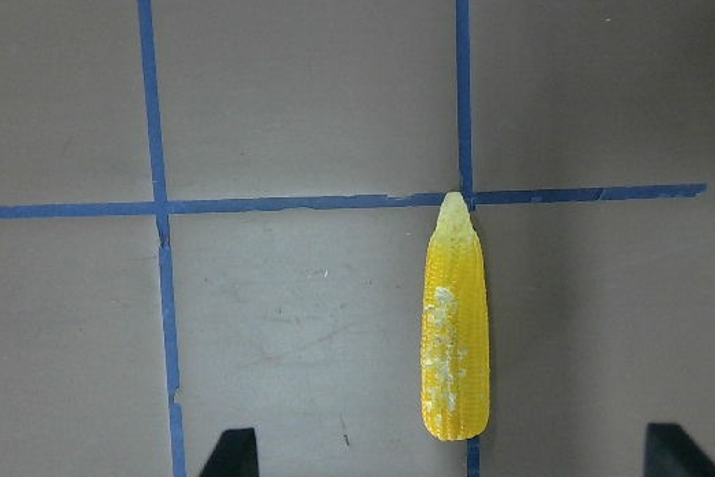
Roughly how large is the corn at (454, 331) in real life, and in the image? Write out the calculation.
Actual span ≈ 18.6 cm
Opposite edges: (454, 192), (454, 439)
Apparent span = 439 - 192 = 247 px
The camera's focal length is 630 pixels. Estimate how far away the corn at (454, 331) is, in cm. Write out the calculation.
Depth = focal length * actual span / apparent span = 630 * 18.6 / 247 = 47.4 cm
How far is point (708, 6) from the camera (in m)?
0.47
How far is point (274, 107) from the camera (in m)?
0.48
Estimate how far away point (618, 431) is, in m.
0.51
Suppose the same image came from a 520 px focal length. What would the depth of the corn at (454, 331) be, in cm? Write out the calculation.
Depth = focal length * actual span / apparent span = 520 * 18.6 / 247 = 39.2 cm
